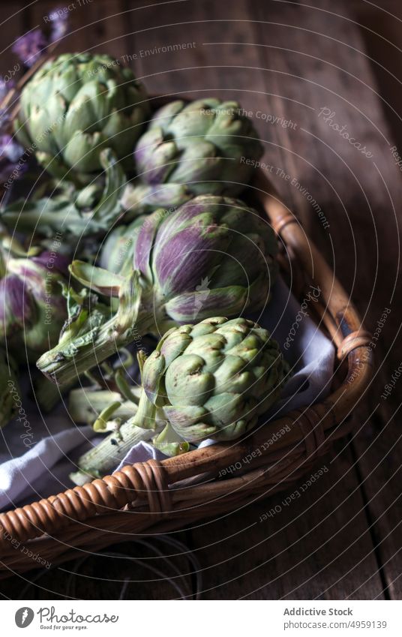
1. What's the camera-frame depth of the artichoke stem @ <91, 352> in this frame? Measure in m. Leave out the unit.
0.710
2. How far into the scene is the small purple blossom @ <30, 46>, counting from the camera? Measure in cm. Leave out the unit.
89.6
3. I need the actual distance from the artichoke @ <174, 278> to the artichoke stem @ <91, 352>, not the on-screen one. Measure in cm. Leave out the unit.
6.8
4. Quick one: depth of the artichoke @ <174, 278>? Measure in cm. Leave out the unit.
70.6
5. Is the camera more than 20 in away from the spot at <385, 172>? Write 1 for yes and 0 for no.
1
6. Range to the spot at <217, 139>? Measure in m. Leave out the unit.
0.773
